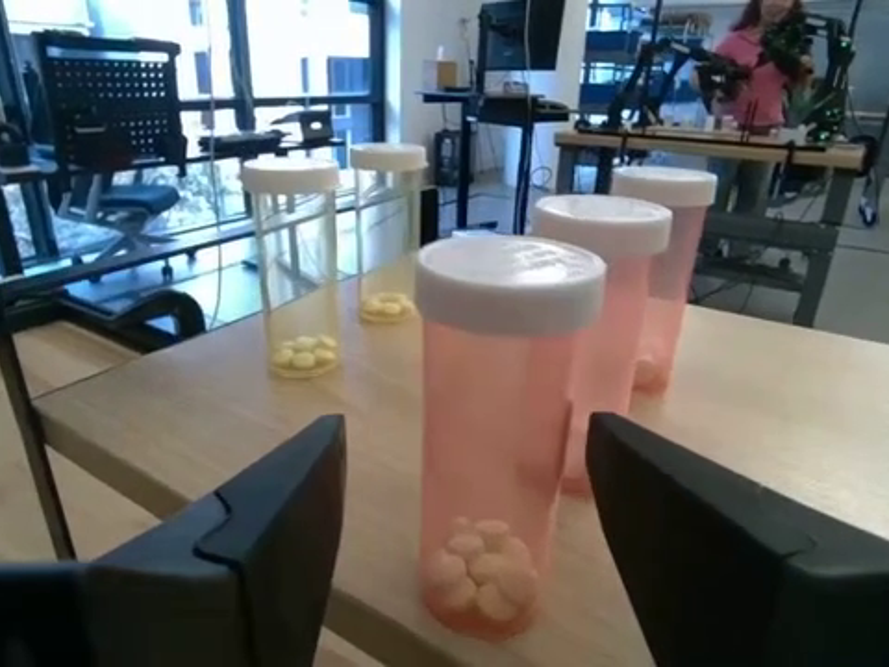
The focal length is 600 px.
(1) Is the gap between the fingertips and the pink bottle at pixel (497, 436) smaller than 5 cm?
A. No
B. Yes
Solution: B
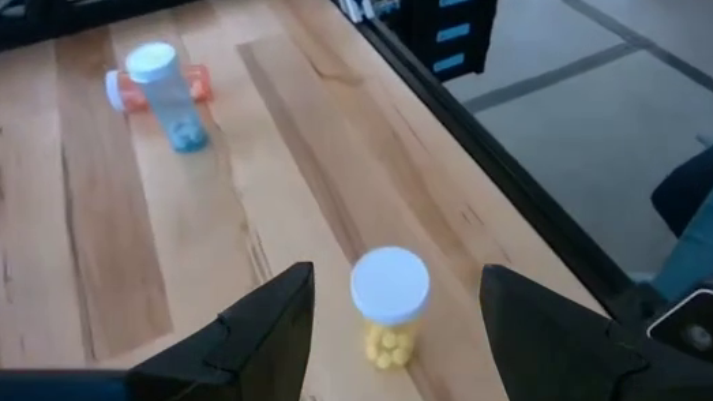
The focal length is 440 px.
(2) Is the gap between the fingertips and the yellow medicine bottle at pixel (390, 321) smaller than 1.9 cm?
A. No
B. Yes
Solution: A
